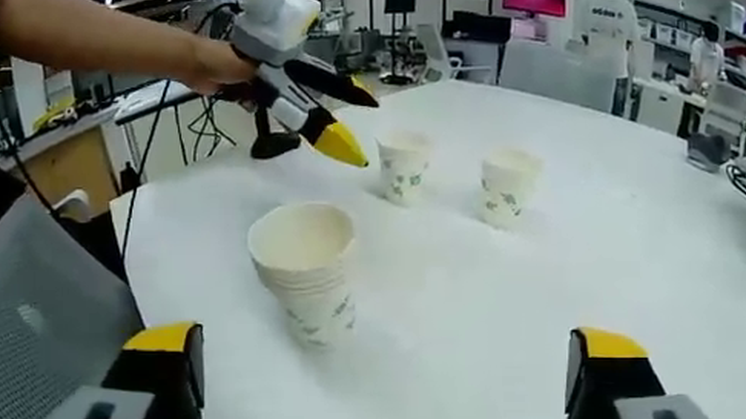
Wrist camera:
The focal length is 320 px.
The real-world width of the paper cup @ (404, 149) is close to 2.3 inches.
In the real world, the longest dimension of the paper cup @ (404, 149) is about 3.9 inches.
